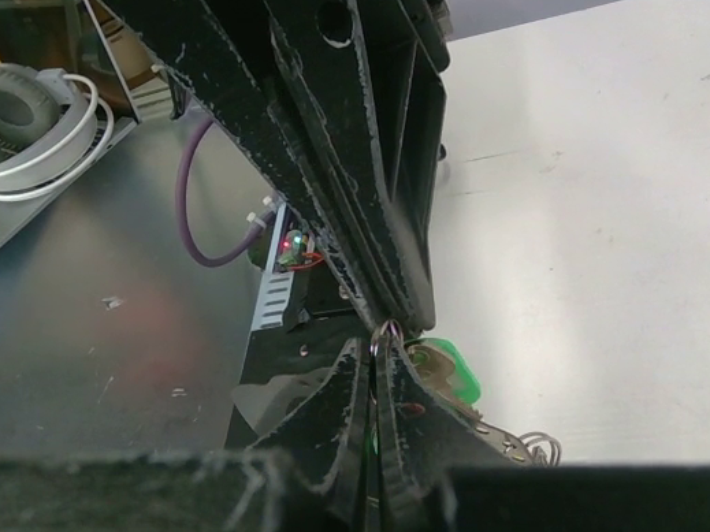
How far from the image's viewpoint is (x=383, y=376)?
0.11 m

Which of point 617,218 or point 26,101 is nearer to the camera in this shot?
point 617,218

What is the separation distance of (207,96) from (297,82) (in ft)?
0.07

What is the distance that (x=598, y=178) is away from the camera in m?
0.45

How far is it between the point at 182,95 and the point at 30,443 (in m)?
0.44

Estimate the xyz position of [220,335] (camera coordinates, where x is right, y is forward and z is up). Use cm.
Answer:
(-10.5, 46.9, -5.5)

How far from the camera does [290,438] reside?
0.277 feet

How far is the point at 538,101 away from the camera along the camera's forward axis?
0.53 m

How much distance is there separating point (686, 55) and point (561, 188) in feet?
0.62

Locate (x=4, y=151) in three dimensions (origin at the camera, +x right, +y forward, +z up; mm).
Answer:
(-436, 755, 143)

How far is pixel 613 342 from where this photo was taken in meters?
0.35

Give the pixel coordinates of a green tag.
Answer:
(457, 372)

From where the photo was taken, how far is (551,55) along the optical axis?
1.864 feet

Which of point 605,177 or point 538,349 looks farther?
point 605,177

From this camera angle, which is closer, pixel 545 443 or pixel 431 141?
pixel 431 141

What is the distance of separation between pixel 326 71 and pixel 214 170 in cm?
52.2

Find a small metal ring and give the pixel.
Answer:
(387, 334)

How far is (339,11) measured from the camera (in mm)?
118

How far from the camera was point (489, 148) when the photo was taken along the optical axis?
20.05 inches
